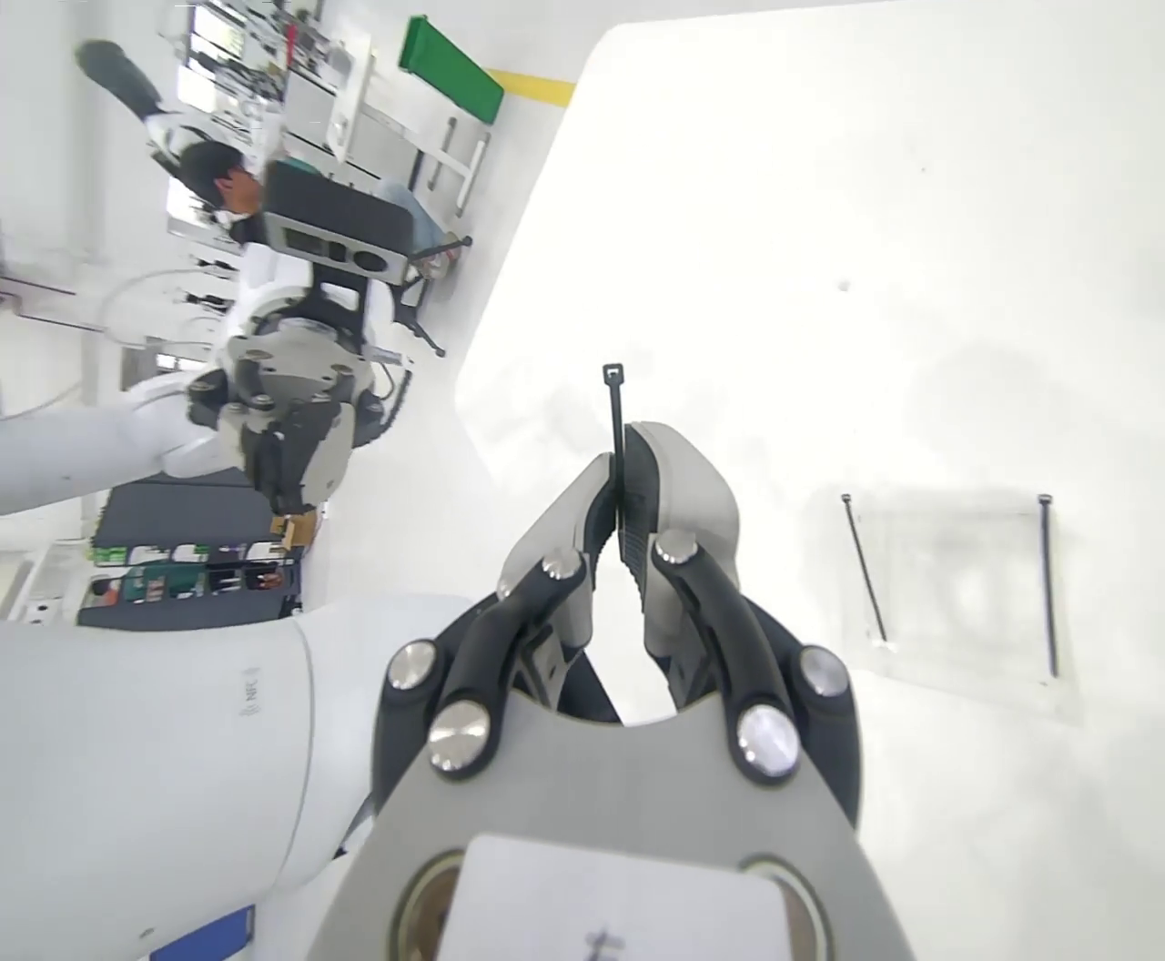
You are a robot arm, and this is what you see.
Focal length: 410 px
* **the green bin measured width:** 22 cm
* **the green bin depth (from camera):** 197 cm
